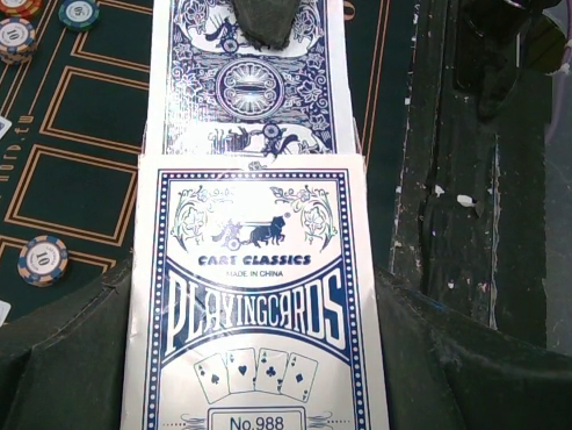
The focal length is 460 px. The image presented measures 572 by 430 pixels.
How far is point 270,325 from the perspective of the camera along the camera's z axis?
11.5 cm

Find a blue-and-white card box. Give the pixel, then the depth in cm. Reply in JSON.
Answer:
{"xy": [254, 331], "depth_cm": 11.4}

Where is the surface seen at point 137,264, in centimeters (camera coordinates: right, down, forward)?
(-3.9, 1.3, 11.8)

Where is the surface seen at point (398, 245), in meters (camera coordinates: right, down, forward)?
(0.110, 0.030, 0.455)

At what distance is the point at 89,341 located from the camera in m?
0.087

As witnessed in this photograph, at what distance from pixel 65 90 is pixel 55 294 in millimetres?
204

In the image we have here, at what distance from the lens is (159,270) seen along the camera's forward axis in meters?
0.118

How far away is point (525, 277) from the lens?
1.506ft

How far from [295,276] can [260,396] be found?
31 millimetres

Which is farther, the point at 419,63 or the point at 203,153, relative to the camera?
the point at 419,63

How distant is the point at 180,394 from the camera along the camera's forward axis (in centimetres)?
4.9

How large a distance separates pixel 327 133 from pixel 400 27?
17.71 inches

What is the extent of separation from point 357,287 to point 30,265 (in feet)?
1.129

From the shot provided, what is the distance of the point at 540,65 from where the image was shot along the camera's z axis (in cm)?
54.6

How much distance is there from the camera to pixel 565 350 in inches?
17.42

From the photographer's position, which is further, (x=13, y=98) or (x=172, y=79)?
(x=13, y=98)

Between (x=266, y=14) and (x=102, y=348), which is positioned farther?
(x=266, y=14)

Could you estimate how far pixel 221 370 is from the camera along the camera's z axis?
3.51 inches
